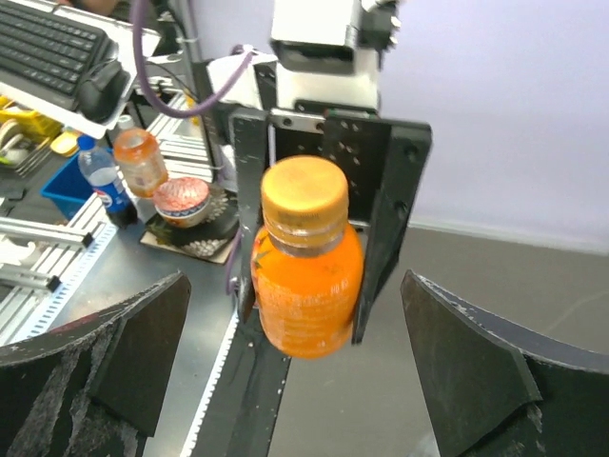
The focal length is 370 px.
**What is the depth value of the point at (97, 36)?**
0.610 m

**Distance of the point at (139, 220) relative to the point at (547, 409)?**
0.927 m

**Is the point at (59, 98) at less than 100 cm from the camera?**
Yes

